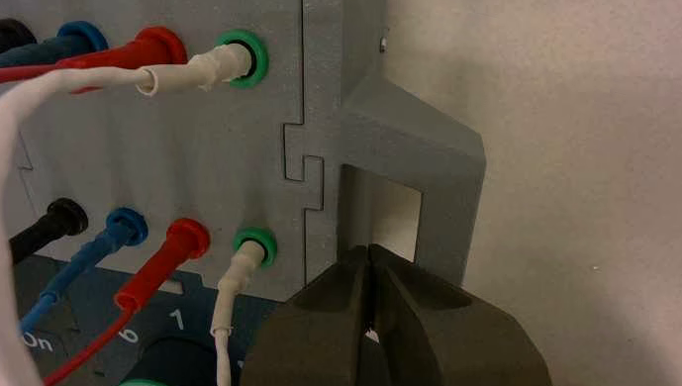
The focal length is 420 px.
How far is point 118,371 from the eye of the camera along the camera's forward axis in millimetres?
182

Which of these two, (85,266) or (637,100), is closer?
(85,266)

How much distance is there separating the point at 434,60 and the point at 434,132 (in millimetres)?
82

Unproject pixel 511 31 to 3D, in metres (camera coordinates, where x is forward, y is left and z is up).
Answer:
(0.165, -0.068, 0.064)

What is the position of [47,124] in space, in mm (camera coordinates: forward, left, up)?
(128, 90, 21)

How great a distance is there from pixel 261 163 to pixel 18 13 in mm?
77

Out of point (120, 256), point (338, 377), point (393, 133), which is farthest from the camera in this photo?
point (120, 256)

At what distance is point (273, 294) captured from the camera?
0.454 ft

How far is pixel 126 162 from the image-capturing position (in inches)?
5.03

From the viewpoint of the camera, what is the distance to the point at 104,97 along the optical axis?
0.119 m

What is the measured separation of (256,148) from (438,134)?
49 millimetres

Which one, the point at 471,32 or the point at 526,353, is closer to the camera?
the point at 526,353

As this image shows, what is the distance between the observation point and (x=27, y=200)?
0.145 meters

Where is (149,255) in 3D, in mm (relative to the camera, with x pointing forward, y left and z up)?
(143, 65, -21)

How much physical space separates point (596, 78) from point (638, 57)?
0.016 metres

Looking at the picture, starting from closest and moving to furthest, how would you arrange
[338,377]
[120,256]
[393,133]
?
[338,377], [393,133], [120,256]

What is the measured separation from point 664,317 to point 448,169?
0.582 ft

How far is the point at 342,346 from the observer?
75mm

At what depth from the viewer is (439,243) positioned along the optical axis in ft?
0.378

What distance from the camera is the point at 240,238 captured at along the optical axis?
0.421 feet

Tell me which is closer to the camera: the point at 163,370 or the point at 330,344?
the point at 330,344

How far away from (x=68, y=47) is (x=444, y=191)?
10.2 cm

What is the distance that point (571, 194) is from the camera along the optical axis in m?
0.189
